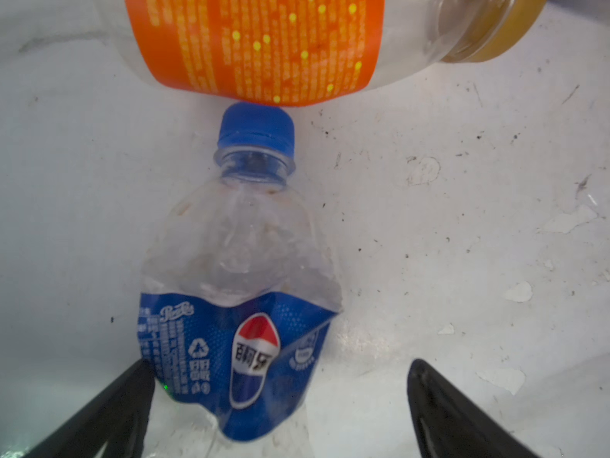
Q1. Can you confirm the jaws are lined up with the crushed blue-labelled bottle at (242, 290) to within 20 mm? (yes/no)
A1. no

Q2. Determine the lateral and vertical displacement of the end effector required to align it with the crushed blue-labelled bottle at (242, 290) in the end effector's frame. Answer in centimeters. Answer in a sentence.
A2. To line the gripper up with the crushed blue-labelled bottle at (242, 290) in its own frame, it should move 1.3 cm to the left and 3.1 cm up.

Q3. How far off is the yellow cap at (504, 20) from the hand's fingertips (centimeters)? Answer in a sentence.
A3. The straight-line distance between the gripper tips and the yellow cap at (504, 20) is 15.0 cm.

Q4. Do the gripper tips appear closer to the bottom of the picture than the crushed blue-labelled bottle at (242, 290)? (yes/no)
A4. Yes.

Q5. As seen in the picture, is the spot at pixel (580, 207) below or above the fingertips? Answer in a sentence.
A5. The spot at pixel (580, 207) appears above the fingertips in the picture.

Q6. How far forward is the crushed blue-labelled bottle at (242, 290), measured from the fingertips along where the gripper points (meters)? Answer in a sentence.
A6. The approach-axis offset between the TCP and the crushed blue-labelled bottle at (242, 290) is 0.008 m.

